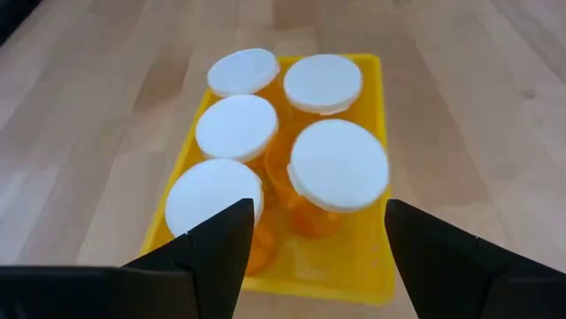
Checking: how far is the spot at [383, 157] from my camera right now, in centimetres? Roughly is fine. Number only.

13

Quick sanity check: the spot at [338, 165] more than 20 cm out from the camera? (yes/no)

No

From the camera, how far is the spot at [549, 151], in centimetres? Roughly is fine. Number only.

19

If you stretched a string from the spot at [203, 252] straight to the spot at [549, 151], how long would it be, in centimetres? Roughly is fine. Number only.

24

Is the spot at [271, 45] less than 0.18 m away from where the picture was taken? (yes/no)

No

